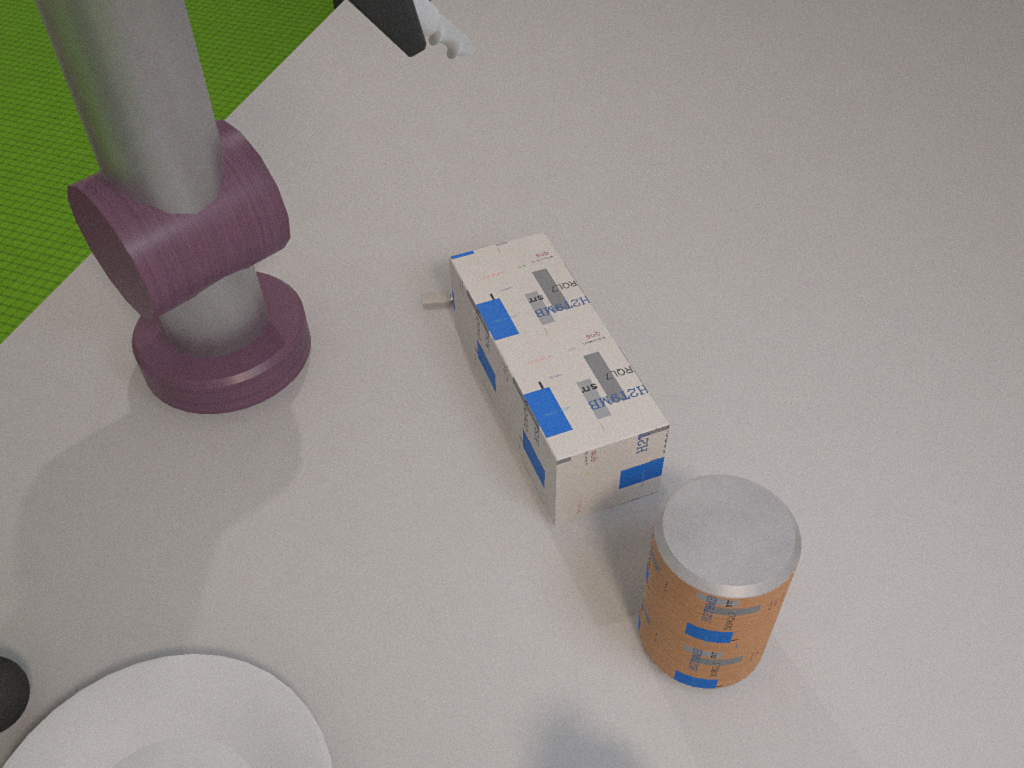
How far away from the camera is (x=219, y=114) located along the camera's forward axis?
2555 millimetres

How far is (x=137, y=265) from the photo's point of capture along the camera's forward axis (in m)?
0.569

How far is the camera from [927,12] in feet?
3.483

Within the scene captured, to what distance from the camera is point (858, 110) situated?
0.931m

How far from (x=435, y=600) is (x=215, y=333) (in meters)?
0.243

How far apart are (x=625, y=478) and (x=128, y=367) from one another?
38.6cm

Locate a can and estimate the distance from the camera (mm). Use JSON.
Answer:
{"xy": [716, 579], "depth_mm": 459}

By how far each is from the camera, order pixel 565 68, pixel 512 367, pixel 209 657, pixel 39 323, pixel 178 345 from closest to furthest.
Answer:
1. pixel 209 657
2. pixel 512 367
3. pixel 178 345
4. pixel 39 323
5. pixel 565 68

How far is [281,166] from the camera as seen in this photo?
2.909 feet

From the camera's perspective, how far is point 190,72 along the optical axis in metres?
0.534

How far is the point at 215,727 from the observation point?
520 mm

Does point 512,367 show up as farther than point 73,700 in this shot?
Yes

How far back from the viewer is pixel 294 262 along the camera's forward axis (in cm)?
79.3

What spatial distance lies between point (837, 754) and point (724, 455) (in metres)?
0.206

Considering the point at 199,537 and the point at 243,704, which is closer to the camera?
the point at 243,704

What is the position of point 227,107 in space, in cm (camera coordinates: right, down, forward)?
(-77.4, -75.2, 257.7)

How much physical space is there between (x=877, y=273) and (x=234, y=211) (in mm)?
503

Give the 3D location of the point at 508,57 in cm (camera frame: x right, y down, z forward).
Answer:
(-0.4, -34.9, 101.3)
